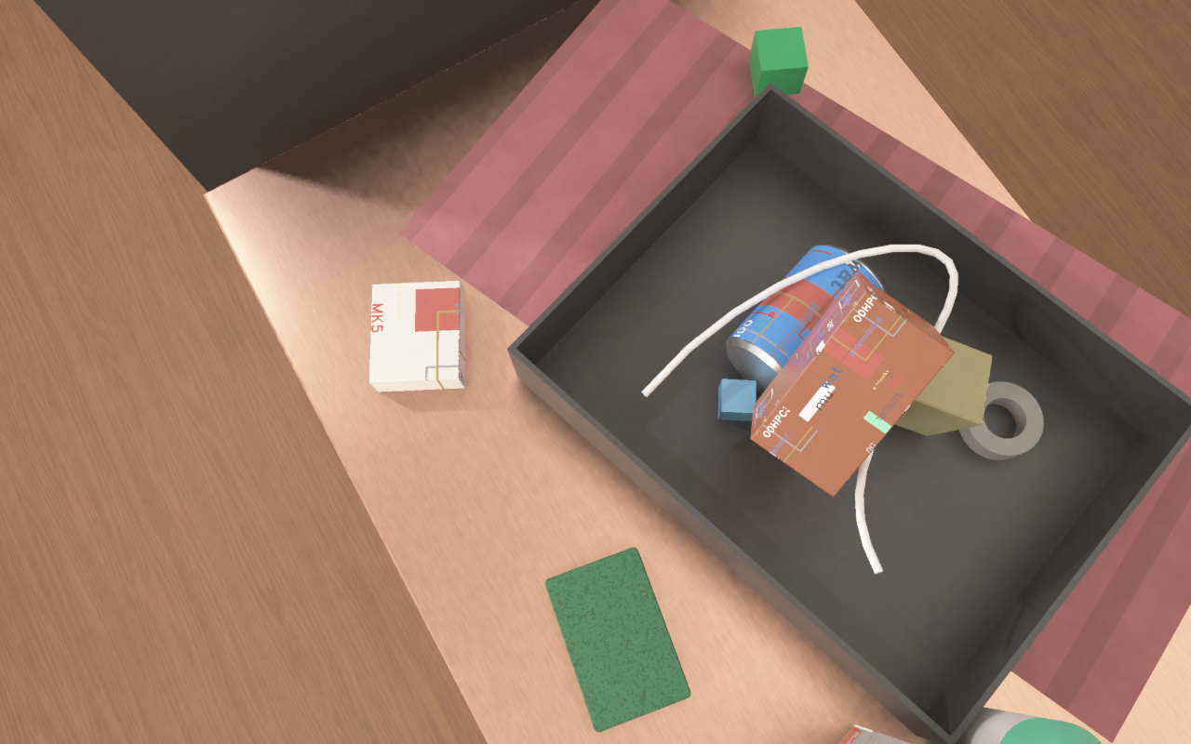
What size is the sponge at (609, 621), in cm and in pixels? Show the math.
True size ≈ 11.0 cm
Edge pixels: (587, 563), (644, 714)
Size in the image = √((644 - 587)² + (714 - 563)²) = 161 px
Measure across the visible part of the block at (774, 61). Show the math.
True size ≈ 4.7 cm
Edge pixels: (750, 64), (807, 59)
Size in the image = √((807 - 750)² + (64 - 59)²) = 57 px
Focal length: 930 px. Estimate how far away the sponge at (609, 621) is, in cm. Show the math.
Distance = focal length × true size / size in the image = 930 × 11.0 / 161 = 63.5 cm
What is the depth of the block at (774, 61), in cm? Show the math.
Distance = focal length × true size / size in the image = 930 × 4.7 / 57 = 76.7 cm
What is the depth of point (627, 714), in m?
0.646
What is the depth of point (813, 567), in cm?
70.1
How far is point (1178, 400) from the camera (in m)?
0.661
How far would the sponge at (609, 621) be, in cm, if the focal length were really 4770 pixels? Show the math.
Distance = focal length × true size / size in the image = 4770 × 11.0 / 161 = 325.9 cm
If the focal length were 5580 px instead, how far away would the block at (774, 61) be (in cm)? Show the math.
Distance = focal length × true size / size in the image = 5580 × 4.7 / 57 = 460.1 cm
